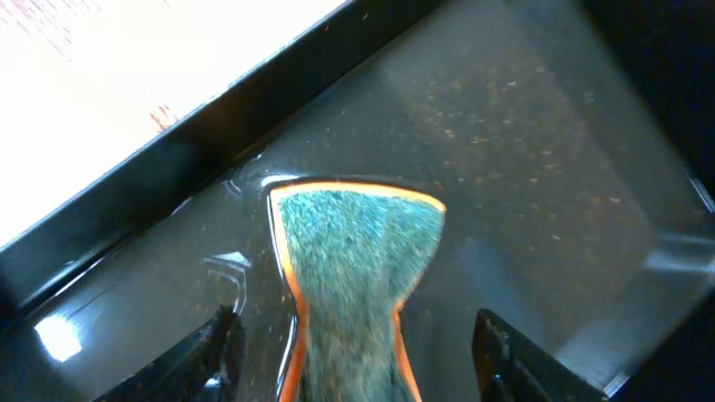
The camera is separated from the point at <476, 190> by 144 millimeters.
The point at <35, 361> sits 115 millimeters from the camera.
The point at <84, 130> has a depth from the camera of 118 millimeters.
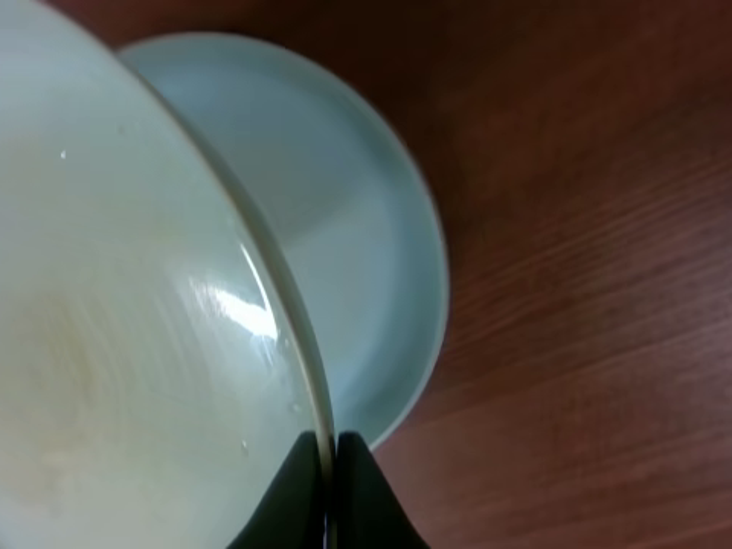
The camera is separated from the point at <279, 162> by 187 millimeters.
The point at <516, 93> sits 181 millimeters from the camera.
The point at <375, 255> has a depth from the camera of 196 millimeters.
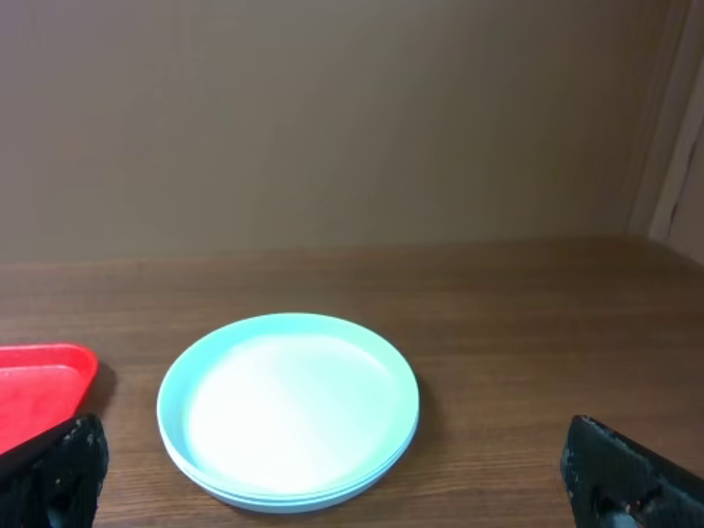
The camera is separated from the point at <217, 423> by 331 millimeters.
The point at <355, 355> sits 395 millimeters from the camera.
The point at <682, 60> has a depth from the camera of 580 millimeters.
